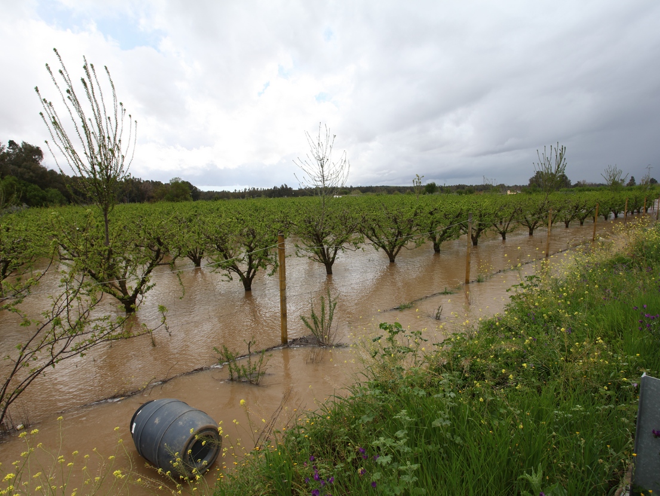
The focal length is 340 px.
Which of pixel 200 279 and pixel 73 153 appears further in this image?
pixel 200 279

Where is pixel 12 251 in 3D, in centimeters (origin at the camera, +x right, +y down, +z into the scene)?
(-605, 7, 682)

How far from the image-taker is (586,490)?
1.84 meters

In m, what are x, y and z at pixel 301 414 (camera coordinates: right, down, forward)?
(-0.29, 1.75, 3.62)

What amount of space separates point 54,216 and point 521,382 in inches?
236

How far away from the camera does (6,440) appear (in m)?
3.80

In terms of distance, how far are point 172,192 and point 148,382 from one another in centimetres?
4013

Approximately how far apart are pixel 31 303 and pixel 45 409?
20.3 ft

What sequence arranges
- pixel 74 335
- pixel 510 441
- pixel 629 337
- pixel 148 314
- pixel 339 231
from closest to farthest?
1. pixel 510 441
2. pixel 629 337
3. pixel 74 335
4. pixel 148 314
5. pixel 339 231

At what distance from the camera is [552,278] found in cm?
643

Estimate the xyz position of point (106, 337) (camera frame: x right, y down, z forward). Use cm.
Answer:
(-285, 115, 451)

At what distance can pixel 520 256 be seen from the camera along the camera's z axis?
12330 millimetres

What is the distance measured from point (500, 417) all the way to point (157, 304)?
815cm

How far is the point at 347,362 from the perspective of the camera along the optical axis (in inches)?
193

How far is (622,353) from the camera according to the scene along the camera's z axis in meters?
3.18

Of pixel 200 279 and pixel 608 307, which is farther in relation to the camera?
pixel 200 279

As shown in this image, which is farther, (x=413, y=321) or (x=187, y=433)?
(x=413, y=321)

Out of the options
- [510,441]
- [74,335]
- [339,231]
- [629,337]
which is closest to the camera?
[510,441]

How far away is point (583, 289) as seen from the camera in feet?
17.9

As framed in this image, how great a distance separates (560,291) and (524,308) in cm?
109

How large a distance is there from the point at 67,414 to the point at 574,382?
546 cm

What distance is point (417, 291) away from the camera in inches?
333

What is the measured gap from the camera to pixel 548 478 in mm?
2003
